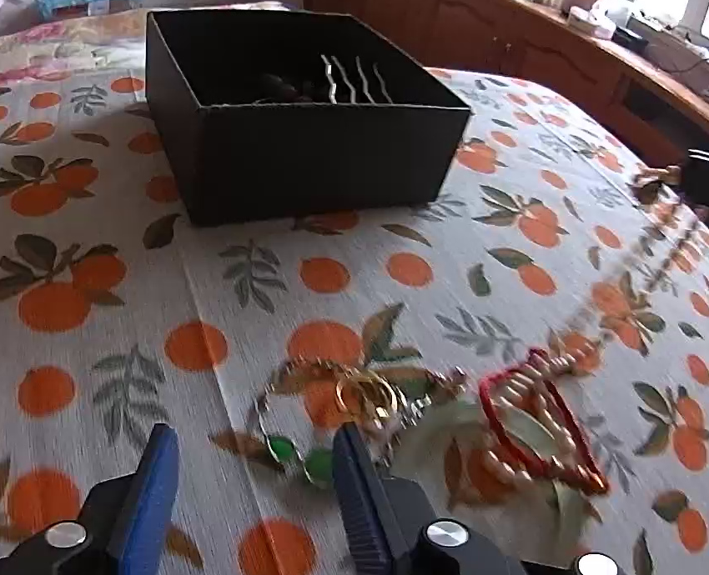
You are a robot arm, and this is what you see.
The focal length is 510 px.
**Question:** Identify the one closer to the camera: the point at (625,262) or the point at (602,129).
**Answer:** point at (625,262)

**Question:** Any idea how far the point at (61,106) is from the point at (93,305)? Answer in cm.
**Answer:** 16.3

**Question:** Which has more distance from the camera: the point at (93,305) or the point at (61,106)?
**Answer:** point at (61,106)

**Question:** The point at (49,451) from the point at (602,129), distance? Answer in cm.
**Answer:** 51.0

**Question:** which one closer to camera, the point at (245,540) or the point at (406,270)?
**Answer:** point at (245,540)

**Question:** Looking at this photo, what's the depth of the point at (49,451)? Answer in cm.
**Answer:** 12.4

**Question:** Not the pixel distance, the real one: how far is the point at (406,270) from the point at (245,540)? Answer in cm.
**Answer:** 13.1

